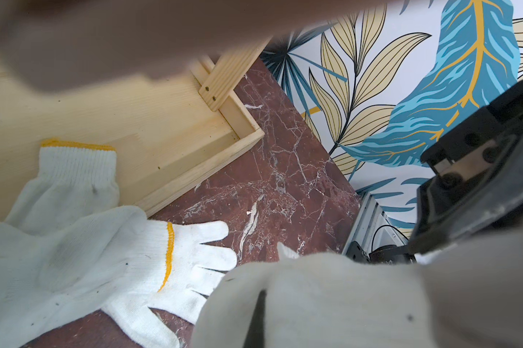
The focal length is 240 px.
Operator: open gripper how much for the cuff at (75, 162)? Give it in centimeters.
Robot: It measures about 4.8cm.
Operator: Find the depth of the cuff at (75, 162). Give it in centimeters.
Robot: Roughly 28.6cm from the viewpoint.
